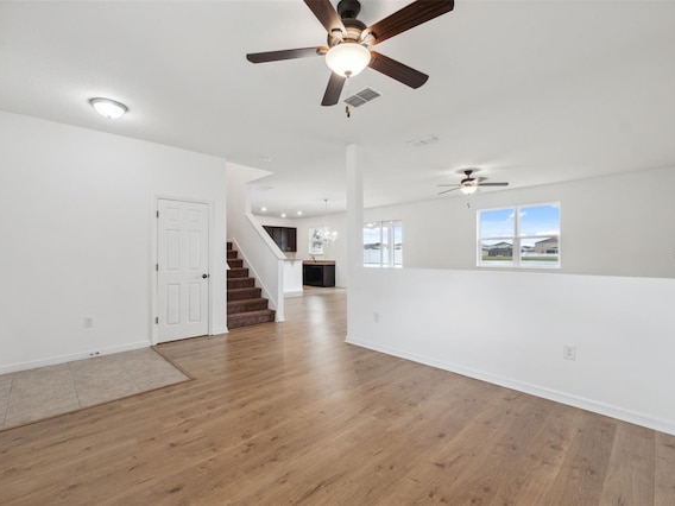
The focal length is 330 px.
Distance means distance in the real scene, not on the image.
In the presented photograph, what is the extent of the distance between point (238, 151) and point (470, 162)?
380 cm

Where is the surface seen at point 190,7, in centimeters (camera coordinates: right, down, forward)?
(-91, -152, 201)

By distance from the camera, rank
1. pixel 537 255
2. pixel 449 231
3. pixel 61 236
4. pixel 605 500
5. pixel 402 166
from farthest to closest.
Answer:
pixel 449 231
pixel 537 255
pixel 402 166
pixel 61 236
pixel 605 500

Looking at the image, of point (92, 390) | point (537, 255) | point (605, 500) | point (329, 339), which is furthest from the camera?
point (537, 255)

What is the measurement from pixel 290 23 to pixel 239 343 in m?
3.86

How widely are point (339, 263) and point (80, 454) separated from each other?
993 centimetres

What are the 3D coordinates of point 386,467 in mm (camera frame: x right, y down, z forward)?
(295, 1286, 1953)

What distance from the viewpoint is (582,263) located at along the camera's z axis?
667cm

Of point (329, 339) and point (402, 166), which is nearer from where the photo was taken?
point (329, 339)

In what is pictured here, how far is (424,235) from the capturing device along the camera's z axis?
31.0 feet

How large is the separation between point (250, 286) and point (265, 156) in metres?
2.72

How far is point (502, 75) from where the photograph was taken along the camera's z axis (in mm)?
2811

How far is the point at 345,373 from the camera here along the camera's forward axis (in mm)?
3464

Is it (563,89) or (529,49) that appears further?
(563,89)

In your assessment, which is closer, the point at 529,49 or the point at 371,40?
the point at 371,40

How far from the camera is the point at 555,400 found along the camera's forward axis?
2.85 metres

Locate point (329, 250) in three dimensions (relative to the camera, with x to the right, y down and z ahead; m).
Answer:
(-0.29, -0.12, 12.23)

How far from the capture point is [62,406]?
2704 millimetres

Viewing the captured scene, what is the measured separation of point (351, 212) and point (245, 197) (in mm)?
3144

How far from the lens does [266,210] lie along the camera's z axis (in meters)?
11.1

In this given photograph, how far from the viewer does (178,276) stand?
4733 millimetres

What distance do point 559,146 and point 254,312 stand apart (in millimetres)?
5487

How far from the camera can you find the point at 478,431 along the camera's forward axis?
2.35 m
